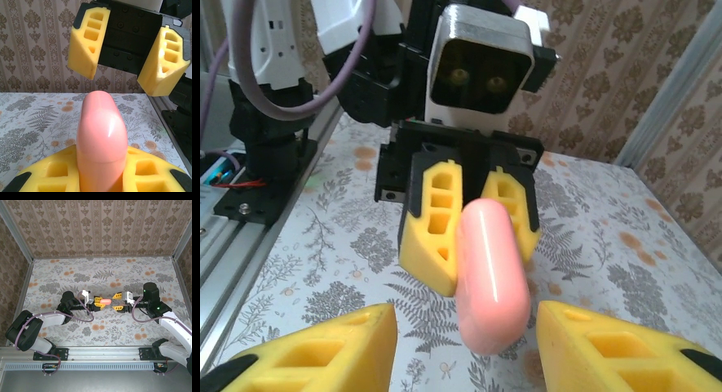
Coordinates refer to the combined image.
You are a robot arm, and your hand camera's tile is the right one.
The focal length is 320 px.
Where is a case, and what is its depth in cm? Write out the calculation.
Position in the image: (492, 274)
Edge pixels: (479, 198), (499, 352)
Apparent size = √((499 - 479)² + (352 - 198)²) = 155 px
Actual size ≈ 6.1 cm
Depth = focal length × actual size / apparent size = 320 × 6.1 / 155 = 12.6 cm
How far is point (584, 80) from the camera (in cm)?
73.6
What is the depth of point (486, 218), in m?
0.131
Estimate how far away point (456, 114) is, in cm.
19.2
